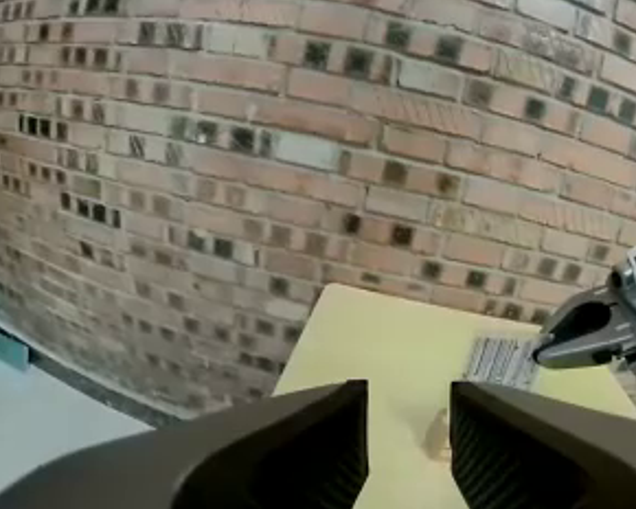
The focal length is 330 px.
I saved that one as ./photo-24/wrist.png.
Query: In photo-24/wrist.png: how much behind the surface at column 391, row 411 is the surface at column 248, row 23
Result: The camera's distance to the surface at column 248, row 23 is greater than its distance to the surface at column 391, row 411 by 4.6 in.
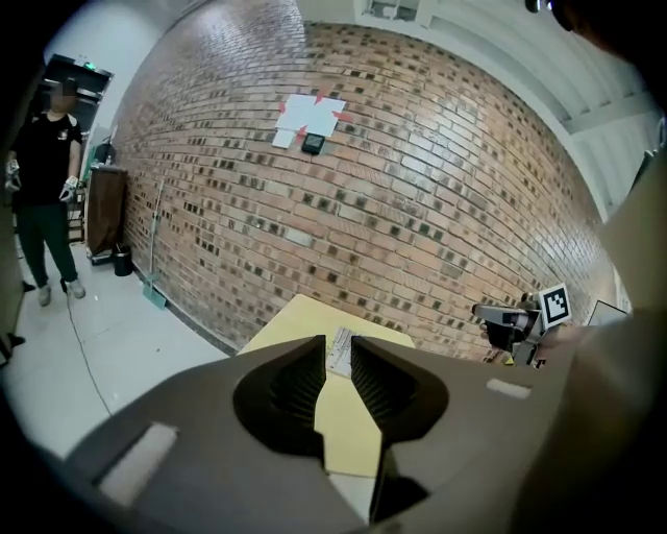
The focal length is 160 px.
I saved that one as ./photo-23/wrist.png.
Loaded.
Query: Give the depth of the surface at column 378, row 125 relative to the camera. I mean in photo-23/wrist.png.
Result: The image puts the surface at column 378, row 125 at a depth of 21.6 in.
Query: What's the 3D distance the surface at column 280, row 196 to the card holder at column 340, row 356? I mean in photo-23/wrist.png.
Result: Straight-line distance, the surface at column 280, row 196 to the card holder at column 340, row 356: 26.8 in.
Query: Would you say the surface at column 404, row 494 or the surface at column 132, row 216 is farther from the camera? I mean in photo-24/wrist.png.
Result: Between the surface at column 404, row 494 and the surface at column 132, row 216, the object deeper in the scene is the surface at column 132, row 216.
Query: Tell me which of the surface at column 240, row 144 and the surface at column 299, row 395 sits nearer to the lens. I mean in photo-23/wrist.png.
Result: Comparing the surface at column 240, row 144 with the surface at column 299, row 395, the nearer to the camera is the surface at column 299, row 395.
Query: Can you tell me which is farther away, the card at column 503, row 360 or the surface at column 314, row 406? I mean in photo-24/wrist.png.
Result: Between the card at column 503, row 360 and the surface at column 314, row 406, the one lying at greater depth is the card at column 503, row 360.
